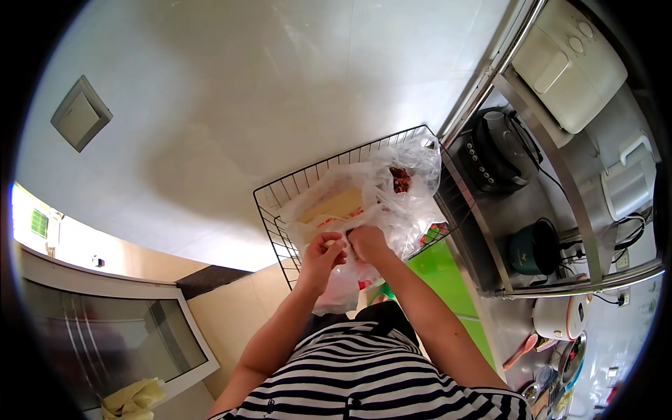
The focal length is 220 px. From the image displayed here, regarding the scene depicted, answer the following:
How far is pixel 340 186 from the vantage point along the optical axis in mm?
560

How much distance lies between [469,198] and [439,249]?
0.650 m

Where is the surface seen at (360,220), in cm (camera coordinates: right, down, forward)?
(4.1, 2.0, 50.0)

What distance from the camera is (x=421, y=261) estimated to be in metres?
1.239

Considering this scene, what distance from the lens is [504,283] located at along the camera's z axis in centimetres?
53.0

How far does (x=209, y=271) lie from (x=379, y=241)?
4.194 ft

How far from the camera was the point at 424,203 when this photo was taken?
53.7cm

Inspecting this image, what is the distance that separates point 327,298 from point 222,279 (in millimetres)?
1130

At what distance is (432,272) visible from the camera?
51.71 inches

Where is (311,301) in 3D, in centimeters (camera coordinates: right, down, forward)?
(-5.7, 16.4, 36.8)

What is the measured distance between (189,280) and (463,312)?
2.265 metres

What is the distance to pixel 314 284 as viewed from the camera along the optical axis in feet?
1.192

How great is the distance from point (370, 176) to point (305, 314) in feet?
1.115

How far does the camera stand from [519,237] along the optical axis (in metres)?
0.483

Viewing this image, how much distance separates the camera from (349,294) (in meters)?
0.488

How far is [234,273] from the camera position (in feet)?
4.007

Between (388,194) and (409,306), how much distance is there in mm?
257

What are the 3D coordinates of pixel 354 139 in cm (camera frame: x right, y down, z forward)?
(2.7, -16.5, 47.7)
